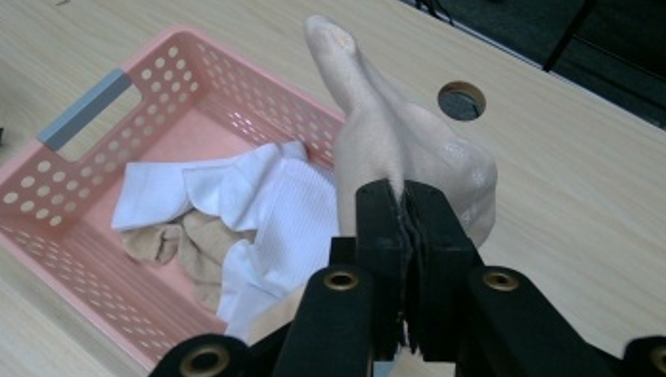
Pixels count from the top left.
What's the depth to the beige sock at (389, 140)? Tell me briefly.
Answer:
Depth: 131 mm.
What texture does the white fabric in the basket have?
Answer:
Fine ribbed lines
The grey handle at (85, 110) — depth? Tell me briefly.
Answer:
Its depth is about 327 mm.
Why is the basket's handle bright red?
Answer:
The basket's handle isn't red; it is bluish-grey.
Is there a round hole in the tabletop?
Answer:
Yes, there is.
